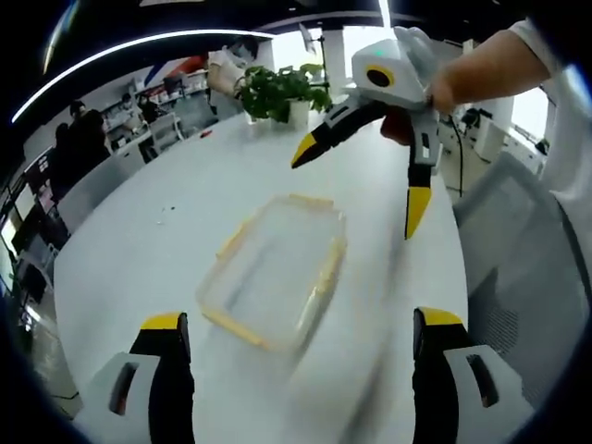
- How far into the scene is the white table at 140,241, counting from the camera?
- about 321 millimetres
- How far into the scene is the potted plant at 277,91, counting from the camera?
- about 577 millimetres
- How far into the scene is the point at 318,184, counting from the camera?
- about 400 millimetres
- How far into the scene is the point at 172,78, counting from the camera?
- about 2336 millimetres
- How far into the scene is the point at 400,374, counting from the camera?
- about 141 millimetres
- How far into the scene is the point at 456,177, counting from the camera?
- about 1771 millimetres
